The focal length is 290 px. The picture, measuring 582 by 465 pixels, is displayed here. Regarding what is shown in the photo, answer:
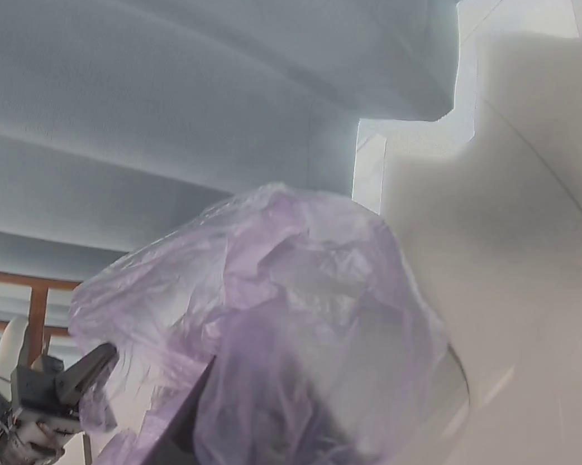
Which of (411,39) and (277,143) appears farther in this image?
(277,143)

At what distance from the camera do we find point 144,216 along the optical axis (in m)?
0.375

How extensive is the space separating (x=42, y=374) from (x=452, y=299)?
40.9cm

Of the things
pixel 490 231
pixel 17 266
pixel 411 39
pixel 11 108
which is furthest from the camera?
pixel 17 266

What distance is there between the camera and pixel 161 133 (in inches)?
8.21

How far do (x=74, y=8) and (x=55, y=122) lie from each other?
95mm

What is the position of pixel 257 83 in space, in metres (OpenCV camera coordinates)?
(-0.030, -0.143, 0.254)

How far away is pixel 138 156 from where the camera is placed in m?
0.201

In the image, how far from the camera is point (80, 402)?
0.654ft

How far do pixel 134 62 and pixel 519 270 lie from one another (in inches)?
15.19

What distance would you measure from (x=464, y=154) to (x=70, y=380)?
1.476ft

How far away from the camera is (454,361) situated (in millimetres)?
273

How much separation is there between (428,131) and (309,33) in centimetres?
20.6

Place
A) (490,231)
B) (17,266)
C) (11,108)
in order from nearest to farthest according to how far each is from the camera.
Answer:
(11,108) → (490,231) → (17,266)

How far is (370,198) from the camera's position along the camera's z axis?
1.281ft

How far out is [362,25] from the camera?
0.173 meters

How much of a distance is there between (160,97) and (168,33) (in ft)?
0.188

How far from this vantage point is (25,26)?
125 millimetres

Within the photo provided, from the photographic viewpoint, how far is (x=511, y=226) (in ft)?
0.814

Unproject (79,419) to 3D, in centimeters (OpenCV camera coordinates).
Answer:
(-17.8, 17.3, 19.3)

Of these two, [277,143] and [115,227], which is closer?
[277,143]

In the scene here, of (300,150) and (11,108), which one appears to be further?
(300,150)

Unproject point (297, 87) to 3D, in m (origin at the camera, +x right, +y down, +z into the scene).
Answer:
(0.009, -0.152, 0.282)
